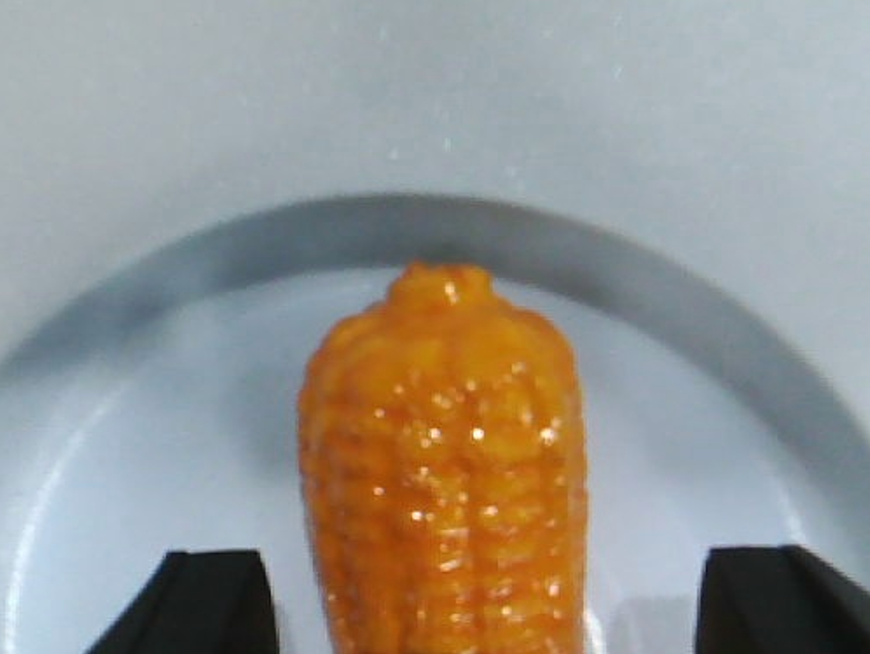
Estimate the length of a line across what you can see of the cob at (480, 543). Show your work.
Physical size ≈ 3.9 cm
Edges: (313, 543), (586, 543)
Size in pixels = 586 - 313 = 273 px
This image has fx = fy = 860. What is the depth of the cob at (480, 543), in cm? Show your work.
Depth = focal length × physical size / size in pixels = 860 × 3.9 / 273 = 12.3 cm
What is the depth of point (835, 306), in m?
0.15
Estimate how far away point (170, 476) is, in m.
0.15
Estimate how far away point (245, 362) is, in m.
0.15
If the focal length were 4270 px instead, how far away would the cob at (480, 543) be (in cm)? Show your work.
Depth = focal length × physical size / size in pixels = 4270 × 3.9 / 273 = 61.0 cm
